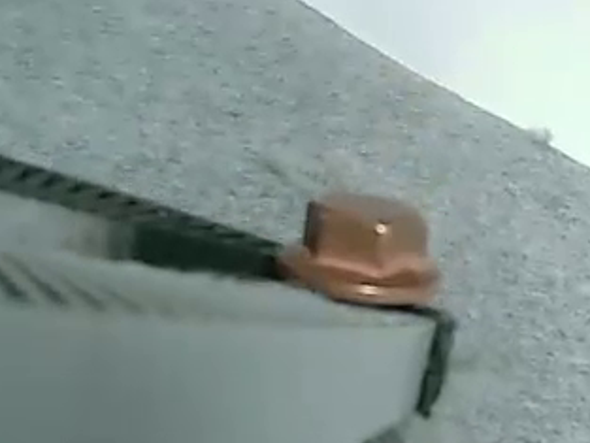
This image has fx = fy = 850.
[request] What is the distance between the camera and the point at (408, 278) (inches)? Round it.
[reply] Looks like 4 in.
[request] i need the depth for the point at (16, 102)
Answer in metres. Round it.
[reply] About 0.41 m.
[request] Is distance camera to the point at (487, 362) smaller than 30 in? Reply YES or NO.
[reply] YES.
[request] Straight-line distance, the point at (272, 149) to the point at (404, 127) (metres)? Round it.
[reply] Around 0.09 m.
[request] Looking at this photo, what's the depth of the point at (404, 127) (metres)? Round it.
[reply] I'd say 0.47 m.
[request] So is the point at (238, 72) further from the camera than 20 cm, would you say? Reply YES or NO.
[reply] YES.
